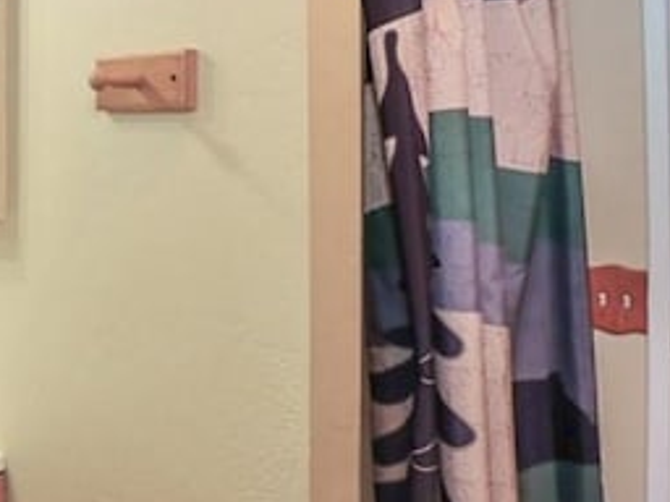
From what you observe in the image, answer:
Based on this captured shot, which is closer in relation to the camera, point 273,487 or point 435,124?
point 273,487

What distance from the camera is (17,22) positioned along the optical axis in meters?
1.32

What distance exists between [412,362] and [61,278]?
21.0 inches

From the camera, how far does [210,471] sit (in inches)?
44.9

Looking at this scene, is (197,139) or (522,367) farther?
(522,367)

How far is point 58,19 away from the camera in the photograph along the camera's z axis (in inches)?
49.8

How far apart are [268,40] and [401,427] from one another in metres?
0.59

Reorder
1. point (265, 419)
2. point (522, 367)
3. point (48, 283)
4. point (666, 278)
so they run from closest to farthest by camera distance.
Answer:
point (265, 419)
point (48, 283)
point (522, 367)
point (666, 278)

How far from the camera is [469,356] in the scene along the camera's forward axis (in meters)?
1.33

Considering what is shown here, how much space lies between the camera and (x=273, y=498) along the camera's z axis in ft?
3.58

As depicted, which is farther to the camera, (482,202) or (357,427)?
(482,202)

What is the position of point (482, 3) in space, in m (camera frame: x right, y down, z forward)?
(0.22, -0.39, 1.47)

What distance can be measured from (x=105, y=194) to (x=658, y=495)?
1442 millimetres

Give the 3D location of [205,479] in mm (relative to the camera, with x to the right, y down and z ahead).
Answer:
(-173, 306, 1149)

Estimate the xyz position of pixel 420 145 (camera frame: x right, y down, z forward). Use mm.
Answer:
(113, -151, 1306)

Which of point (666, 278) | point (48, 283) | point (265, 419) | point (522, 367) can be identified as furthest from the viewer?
point (666, 278)

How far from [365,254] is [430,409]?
0.24 meters

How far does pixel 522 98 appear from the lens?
158 cm

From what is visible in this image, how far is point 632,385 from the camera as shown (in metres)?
2.09

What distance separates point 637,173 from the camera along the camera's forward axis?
2.07 metres

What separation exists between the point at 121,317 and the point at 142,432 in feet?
0.54

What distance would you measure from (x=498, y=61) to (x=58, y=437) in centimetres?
94

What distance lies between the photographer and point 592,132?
6.92 feet
